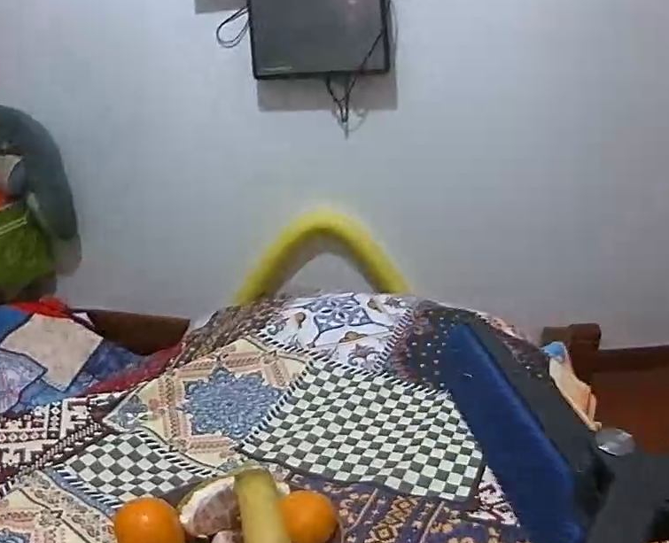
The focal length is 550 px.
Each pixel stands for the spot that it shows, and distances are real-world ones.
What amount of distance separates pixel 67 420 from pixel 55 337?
1.901 ft

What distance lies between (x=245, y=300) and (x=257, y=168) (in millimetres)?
429

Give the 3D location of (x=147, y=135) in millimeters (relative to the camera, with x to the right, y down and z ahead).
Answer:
(-591, -430, 1638)

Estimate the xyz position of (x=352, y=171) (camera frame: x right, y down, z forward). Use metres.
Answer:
(0.054, -0.288, 1.587)

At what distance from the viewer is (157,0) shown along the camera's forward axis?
1.478 m

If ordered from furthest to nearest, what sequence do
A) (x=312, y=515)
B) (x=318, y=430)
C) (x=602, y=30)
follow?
(x=602, y=30) > (x=318, y=430) > (x=312, y=515)

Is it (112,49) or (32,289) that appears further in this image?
(32,289)

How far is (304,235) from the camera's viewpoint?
164.6cm

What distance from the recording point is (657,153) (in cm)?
142.5

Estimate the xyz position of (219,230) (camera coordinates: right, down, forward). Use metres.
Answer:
(-0.365, -0.128, 1.716)

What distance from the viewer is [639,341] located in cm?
165.2

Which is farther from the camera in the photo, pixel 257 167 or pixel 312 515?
pixel 257 167

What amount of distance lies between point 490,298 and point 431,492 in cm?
120.1

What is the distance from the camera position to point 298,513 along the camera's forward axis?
0.445 meters

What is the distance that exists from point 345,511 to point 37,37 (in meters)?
1.805

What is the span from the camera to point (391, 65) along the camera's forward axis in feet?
4.783

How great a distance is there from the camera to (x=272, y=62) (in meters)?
1.429

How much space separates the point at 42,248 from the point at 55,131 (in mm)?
422

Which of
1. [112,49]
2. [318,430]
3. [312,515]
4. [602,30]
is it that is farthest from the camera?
[112,49]

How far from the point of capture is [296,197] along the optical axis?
164.1cm

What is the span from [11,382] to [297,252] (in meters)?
0.942

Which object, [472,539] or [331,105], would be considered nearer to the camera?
[472,539]

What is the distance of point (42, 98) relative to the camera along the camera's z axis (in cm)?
164.4
